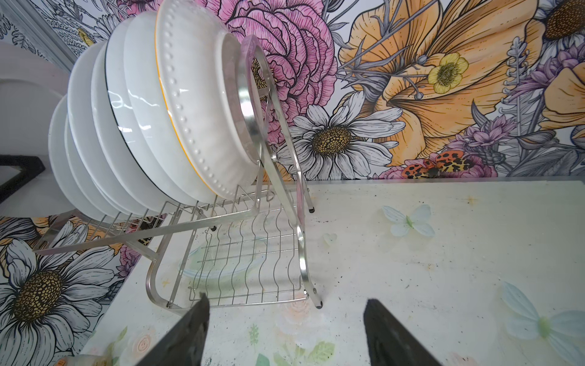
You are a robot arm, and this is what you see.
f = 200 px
(1) To line the hand up with the plate at <143, 84>, how far left or right, and how far up or down, in cm? Number only. Count left and up as positive.
Solution: [10.9, 8.7]
(2) What's the along-axis gap between the gripper tips and the plate at <143, 84>, in cm? Number only.
Solution: 11.7
